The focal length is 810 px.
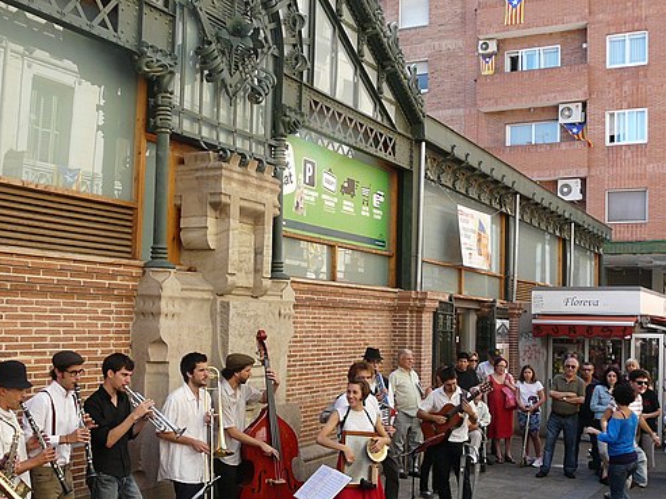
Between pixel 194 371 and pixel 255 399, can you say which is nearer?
pixel 194 371

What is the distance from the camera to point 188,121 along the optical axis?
30.6ft

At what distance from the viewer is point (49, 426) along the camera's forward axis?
613cm

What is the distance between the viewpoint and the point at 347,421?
748cm

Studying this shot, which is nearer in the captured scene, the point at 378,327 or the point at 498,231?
the point at 378,327

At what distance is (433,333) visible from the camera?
14.9m

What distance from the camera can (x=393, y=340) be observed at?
14.0 m

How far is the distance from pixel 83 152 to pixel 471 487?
5.20 m

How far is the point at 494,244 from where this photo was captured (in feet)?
62.7

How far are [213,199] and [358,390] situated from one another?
2.82 m

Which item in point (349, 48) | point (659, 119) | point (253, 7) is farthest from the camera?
point (659, 119)

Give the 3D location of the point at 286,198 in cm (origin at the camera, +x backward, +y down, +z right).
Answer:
(-1147, -72, -66)

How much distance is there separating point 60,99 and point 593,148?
29924mm

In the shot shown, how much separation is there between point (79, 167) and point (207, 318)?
2.18m

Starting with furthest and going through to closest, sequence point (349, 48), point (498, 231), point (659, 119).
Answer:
point (659, 119) > point (498, 231) > point (349, 48)

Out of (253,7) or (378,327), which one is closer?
(253,7)

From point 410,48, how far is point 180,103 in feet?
108

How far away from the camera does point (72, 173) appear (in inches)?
314

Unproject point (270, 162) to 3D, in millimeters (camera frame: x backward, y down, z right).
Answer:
(-10781, -1136, -835)

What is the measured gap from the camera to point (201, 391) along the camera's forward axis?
7.49m

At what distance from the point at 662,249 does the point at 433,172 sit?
2082 centimetres

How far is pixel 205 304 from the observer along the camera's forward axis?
8988mm

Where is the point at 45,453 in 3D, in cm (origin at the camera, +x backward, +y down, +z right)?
(-560, 145, -204)
